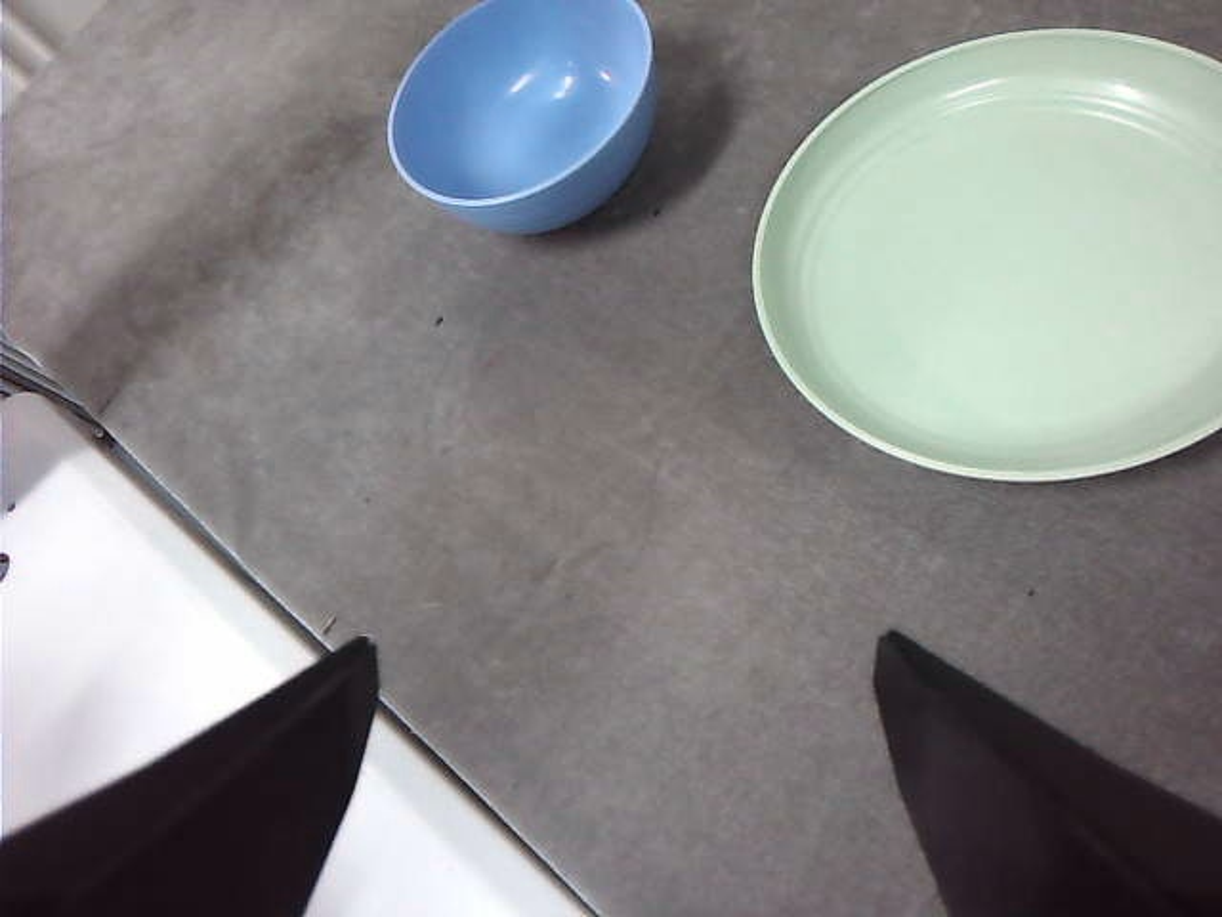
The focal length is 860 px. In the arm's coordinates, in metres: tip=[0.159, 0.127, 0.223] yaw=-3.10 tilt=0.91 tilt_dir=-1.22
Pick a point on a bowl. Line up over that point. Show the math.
Bowl: at (526, 109)
Going straight down, the gripper lands at: (839, 808)
Offset right in the picture ≈ -0.125 m
Offset up in the picture ≈ 0.352 m
Picture right, in the arm's axes = (cos(yaw), sin(yaw)) = (cos(-3.10), sin(-3.10)) = (-0.999, -0.042)
Picture up, in the arm's axes = (-sin(yaw), cos(yaw)) = (0.042, -0.999)
Move = offset right · picture right + offset up · picture up = -0.125 · (-0.999, -0.042) + 0.352 · (0.042, -0.999) = (0.140, -0.346) m
New position = tip + move = (0.159, 0.127) + (0.140, -0.346) = (0.299, -0.219) m
Distance to move = √(0.140² + (-0.346)²) = 0.373 m
Already lined up (within 0.02 m)? 0.373 ≥ 0.02, so no
